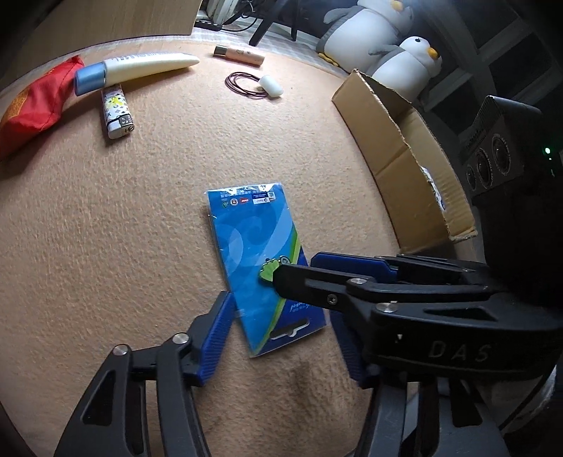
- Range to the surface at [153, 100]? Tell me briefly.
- The surface at [153, 100] sits about 5.8 inches away.
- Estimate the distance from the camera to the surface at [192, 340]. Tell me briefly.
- 3.0 inches.
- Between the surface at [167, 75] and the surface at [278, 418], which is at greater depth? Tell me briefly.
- I think the surface at [167, 75].
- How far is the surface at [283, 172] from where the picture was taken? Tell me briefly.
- Approximately 7.0 inches.
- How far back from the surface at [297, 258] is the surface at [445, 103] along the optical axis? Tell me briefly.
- 22.2 inches.
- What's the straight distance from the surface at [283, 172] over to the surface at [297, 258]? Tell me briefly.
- That's roughly 3.1 inches.
